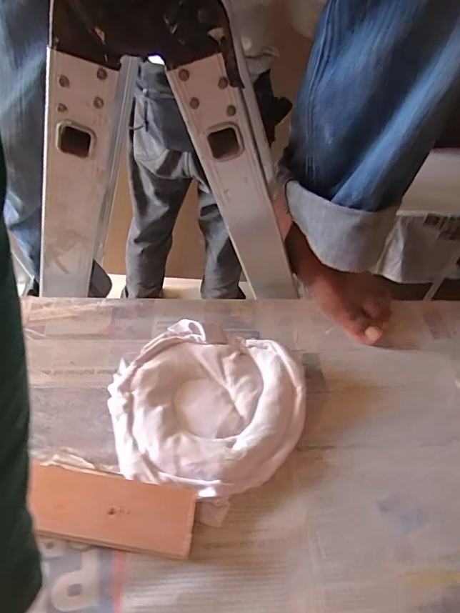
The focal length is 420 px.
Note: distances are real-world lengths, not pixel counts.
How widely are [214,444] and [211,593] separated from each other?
11.7cm

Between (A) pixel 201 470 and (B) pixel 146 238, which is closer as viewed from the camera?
(A) pixel 201 470

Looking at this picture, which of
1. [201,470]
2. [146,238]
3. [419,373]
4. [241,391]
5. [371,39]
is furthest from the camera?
[146,238]

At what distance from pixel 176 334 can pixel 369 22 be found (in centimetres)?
33.8

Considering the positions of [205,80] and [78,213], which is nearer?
[205,80]

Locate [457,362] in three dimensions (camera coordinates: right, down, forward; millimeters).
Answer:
(272, 67, 504)

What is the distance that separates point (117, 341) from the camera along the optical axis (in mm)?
498

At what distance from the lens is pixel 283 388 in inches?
17.33

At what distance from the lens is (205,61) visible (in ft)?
1.196

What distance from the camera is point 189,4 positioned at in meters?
0.332

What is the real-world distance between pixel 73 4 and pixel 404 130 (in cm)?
27.4

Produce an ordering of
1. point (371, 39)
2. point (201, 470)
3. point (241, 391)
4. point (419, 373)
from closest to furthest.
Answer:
point (371, 39) < point (201, 470) < point (241, 391) < point (419, 373)

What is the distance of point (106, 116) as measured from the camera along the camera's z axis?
0.398 metres

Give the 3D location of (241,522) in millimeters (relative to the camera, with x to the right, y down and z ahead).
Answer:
(10, 192, 375)

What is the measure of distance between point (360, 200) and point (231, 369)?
21.7 centimetres

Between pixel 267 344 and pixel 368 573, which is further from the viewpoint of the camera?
pixel 267 344

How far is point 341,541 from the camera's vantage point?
0.368 metres

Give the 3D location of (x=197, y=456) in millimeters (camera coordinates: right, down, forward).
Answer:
(-30, 139, 389)

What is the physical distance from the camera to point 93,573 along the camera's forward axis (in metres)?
0.343

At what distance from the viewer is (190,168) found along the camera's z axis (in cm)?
96.9

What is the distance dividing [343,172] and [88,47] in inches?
9.72

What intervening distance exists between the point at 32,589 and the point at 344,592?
0.238m

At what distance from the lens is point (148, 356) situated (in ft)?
1.514
